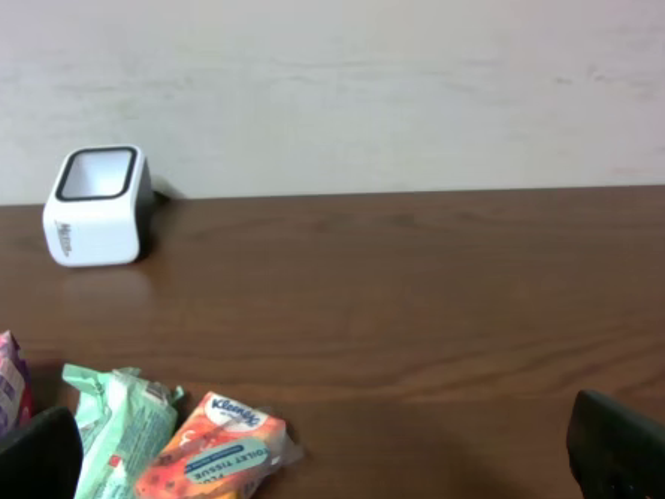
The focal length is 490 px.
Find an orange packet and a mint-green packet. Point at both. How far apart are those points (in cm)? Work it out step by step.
Orange packet: pixel (200, 480), depth ≈ 23.3 cm
Mint-green packet: pixel (124, 410), depth ≈ 26.8 cm
Offset across the image ≈ 5.6 cm
Depth offset = 26.8 − 23.3 = 3.5 cm
Total distance = √(offset across the image² + depth offset²) = √(5.6² + 3.5²) = 6.6 cm
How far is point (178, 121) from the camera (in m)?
0.565
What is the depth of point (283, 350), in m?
0.362
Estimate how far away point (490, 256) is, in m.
0.467
